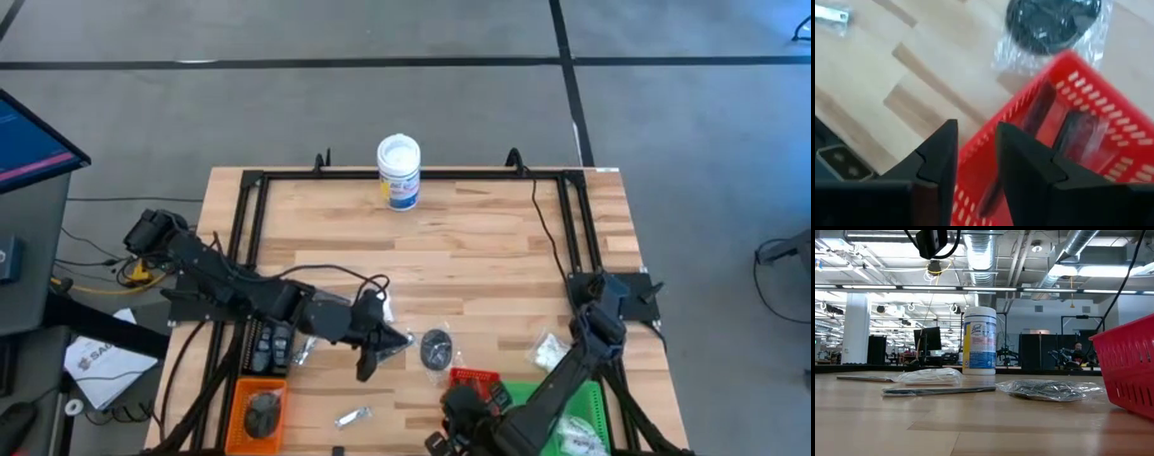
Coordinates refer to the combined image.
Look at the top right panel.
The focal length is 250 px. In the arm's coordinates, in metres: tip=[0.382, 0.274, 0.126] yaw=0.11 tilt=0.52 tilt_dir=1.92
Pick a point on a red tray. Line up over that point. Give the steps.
Red tray: at (1109, 112)
Where the gripper would land: (982, 127)
Gap right in the image: about 0.098 m
Gap up in the image: about 0.011 m
Image right, in the arm's axes = (cos(yaw), sin(yaw)) = (cos(0.11), sin(0.11)) = (0.994, 0.110)
Image up, in the arm's axes = (-sin(yaw), cos(yaw)) = (-0.110, 0.994)
Move = gap right * image right + gap up * image up = 0.098 * (0.994, 0.110) + 0.011 * (-0.110, 0.994) = (0.096, 0.022) m
Target = tip + move = (0.382, 0.274) + (0.096, 0.022) = (0.478, 0.296) m
Length of the move = sqrt(0.096^2 + 0.022^2) = 0.098 m
Lined up before moving (within 0.02 m)? 0.098 >= 0.02, so no
